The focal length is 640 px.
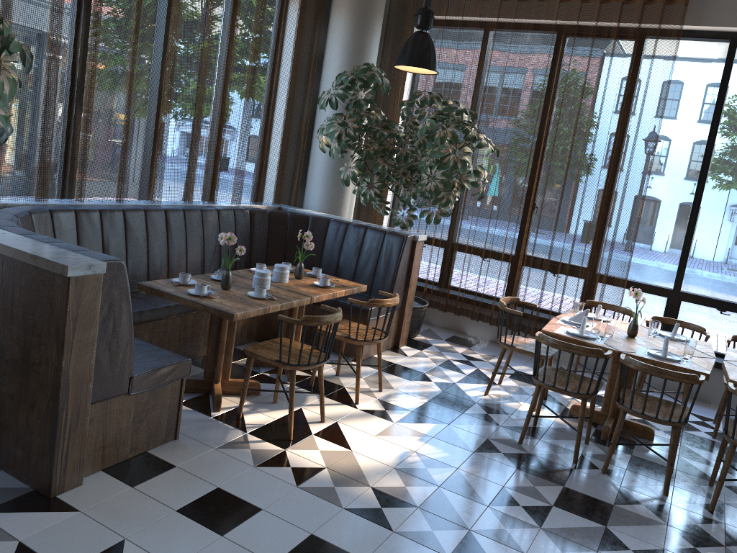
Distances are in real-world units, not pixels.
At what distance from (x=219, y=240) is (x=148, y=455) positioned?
1.52m

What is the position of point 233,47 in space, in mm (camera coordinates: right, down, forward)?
(-1262, -1883, 5963)

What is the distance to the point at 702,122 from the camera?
6335 millimetres

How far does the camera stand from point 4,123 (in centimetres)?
317

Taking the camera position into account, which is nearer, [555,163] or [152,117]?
[152,117]

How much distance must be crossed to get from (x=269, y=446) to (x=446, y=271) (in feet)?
12.4

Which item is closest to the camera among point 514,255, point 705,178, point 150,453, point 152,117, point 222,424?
point 150,453

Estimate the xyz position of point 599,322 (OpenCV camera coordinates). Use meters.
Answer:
(1.79, 0.57, 4.95)

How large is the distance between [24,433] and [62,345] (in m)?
0.55

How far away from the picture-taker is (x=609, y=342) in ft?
15.5

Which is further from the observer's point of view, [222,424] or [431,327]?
[431,327]

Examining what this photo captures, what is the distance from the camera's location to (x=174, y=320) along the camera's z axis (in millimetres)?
4920

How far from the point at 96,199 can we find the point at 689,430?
5231 mm

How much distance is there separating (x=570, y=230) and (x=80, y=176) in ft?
15.2

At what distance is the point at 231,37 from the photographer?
5.92 meters

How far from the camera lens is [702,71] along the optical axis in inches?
249

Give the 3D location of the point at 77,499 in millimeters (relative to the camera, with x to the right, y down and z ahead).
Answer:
(-1409, 1210, 3086)

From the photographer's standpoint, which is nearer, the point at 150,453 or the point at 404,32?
the point at 150,453

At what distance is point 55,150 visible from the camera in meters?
4.70

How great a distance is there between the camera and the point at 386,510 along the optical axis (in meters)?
3.42

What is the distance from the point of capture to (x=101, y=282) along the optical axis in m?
3.05

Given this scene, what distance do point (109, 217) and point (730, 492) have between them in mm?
4816

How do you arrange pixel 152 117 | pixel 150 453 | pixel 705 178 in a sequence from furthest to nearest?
1. pixel 705 178
2. pixel 152 117
3. pixel 150 453
